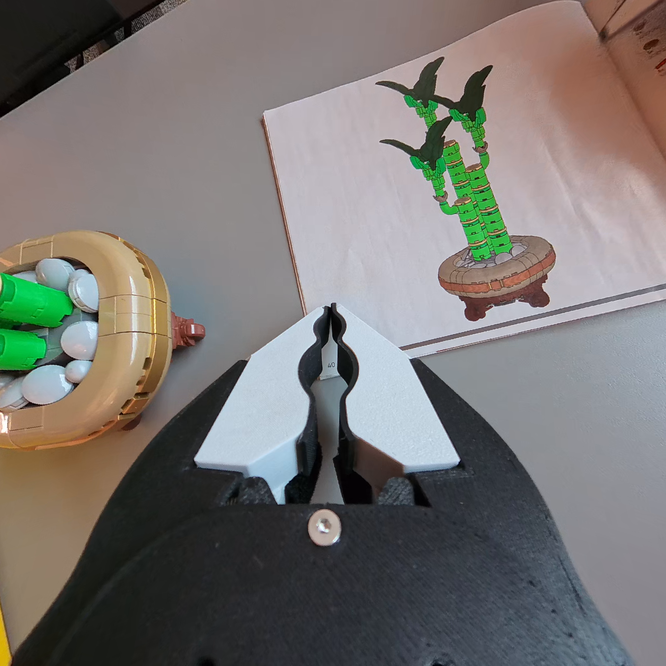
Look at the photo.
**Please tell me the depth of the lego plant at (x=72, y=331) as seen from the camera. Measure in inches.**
Roughly 4.4 in from the viewpoint.

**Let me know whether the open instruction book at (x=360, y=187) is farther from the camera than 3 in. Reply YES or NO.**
YES

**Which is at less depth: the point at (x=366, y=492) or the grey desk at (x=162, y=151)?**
The point at (x=366, y=492) is the nearer one.

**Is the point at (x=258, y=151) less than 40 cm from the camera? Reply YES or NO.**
YES

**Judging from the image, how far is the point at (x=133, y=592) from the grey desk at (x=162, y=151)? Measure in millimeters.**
~239 mm

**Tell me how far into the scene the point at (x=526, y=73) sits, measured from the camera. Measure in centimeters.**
I'd estimate 16.0 cm.

